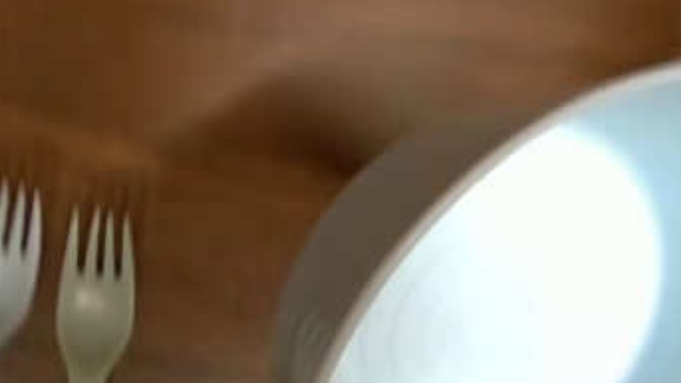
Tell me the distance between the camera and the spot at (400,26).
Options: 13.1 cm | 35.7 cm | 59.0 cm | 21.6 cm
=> 21.6 cm
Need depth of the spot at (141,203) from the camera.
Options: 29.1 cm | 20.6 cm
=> 20.6 cm
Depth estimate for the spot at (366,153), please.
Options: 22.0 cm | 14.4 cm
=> 22.0 cm
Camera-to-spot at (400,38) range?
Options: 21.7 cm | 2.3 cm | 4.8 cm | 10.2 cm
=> 21.7 cm
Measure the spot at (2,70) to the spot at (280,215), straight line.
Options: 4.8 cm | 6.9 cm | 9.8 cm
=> 9.8 cm
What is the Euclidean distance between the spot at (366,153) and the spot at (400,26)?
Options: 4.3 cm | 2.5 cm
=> 4.3 cm
